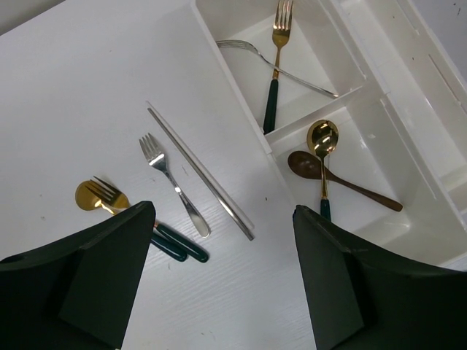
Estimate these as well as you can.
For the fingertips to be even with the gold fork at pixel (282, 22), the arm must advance 33.0 centimetres.
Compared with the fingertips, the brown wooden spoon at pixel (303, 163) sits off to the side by 9.5 centimetres right.
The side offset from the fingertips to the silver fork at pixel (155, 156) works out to 10.2 centimetres left.
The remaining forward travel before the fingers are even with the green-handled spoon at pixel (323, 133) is 18.3 centimetres.
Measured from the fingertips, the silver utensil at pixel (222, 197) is 23.9 centimetres away.
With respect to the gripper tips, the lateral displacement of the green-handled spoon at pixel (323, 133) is 11.4 centimetres right.
